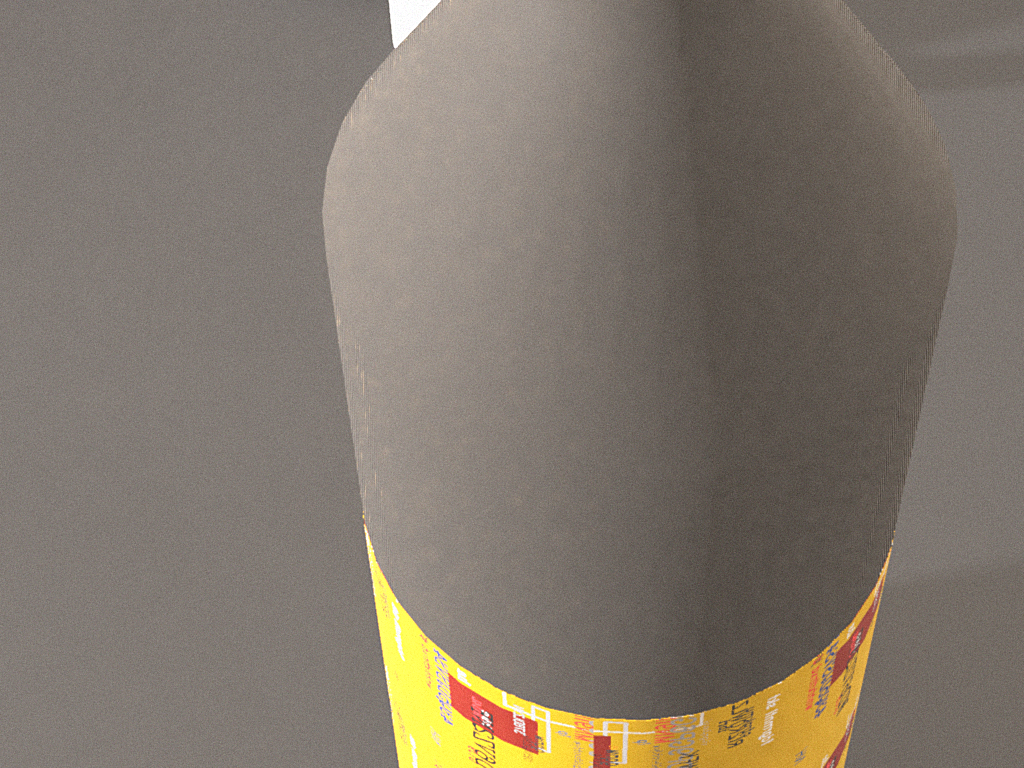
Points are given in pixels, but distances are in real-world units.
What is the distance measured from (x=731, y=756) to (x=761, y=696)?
2.0 cm

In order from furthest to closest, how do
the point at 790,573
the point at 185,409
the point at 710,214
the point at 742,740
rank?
the point at 185,409 > the point at 742,740 > the point at 790,573 > the point at 710,214

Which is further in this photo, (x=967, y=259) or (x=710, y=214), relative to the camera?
(x=967, y=259)

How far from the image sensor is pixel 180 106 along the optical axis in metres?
0.670

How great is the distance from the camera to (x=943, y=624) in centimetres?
59.2

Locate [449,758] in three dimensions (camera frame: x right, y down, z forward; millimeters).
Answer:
(-11, 64, 459)

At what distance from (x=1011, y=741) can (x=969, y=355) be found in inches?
3.87

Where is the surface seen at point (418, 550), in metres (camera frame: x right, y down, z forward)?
(-0.014, 0.025, 0.396)

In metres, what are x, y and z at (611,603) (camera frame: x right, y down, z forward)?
(0.014, 0.031, 0.379)

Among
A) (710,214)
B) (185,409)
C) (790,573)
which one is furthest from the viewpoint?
(185,409)

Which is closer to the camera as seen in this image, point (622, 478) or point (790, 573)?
point (622, 478)

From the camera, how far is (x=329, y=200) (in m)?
0.368

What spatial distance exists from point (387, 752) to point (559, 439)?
0.808ft

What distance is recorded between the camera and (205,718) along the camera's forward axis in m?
0.584

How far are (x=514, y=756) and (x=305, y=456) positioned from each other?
0.192 m

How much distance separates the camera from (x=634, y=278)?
33.2cm

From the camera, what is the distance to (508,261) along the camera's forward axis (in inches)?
13.24

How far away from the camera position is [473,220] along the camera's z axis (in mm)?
337

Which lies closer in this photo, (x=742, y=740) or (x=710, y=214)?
(x=710, y=214)

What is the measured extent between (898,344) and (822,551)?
4.3 cm

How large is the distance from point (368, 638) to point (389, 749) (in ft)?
0.089

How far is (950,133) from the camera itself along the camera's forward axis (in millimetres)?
661

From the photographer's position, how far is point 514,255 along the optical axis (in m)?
0.336
